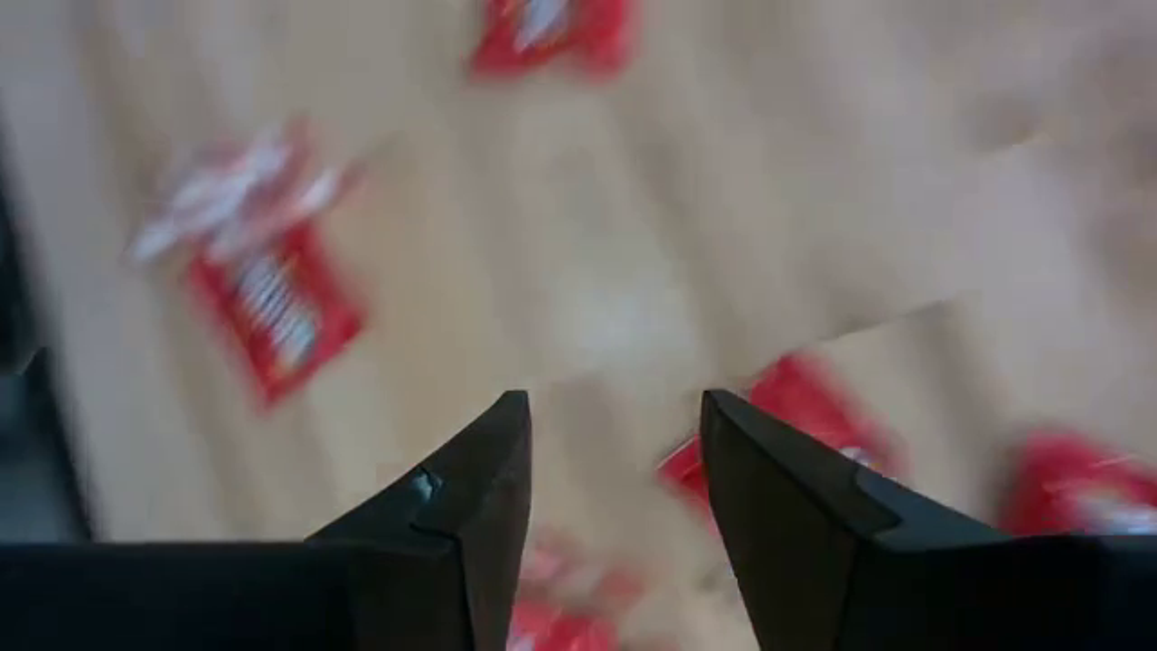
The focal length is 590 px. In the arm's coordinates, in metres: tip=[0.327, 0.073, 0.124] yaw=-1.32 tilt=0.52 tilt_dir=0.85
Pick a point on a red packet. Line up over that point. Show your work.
Red packet: at (282, 310)
Spot straight below the gripper: (701, 389)
Offset right in the image: about -0.185 m
Offset up in the image: about 0.034 m
Image right, in the arm's axes = (cos(yaw), sin(yaw)) = (cos(-1.32), sin(-1.32)) = (0.248, -0.969)
Image up, in the arm's axes = (-sin(yaw), cos(yaw)) = (0.969, 0.248)
Move = offset right * image right + offset up * image up = -0.185 * (0.248, -0.969) + 0.034 * (0.969, 0.248) = (-0.013, 0.188) m
New position = tip + move = (0.327, 0.073) + (-0.013, 0.188) = (0.314, 0.261) m
Length of the move = sqrt((-0.013)^2 + 0.188^2) = 0.188 m
Already lined up (within 0.02 m)? 0.188 >= 0.02, so no
